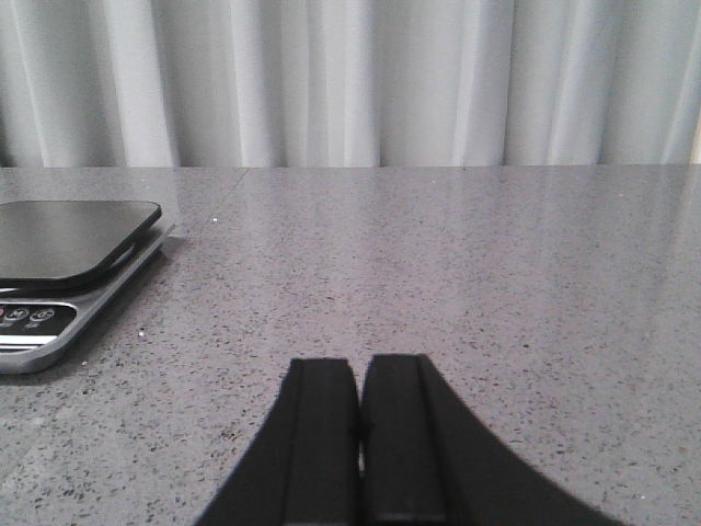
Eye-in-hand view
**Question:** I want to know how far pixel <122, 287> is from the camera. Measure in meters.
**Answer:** Roughly 0.353 meters.

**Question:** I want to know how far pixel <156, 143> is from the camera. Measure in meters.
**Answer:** Roughly 0.705 meters.

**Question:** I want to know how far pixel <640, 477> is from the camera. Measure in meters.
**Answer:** Roughly 0.224 meters.

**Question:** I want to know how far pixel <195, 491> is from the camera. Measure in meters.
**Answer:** Roughly 0.218 meters.

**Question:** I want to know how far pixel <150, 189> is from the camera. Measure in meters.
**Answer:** Roughly 0.616 meters.

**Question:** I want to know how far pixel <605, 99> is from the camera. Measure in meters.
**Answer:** Roughly 0.691 meters.

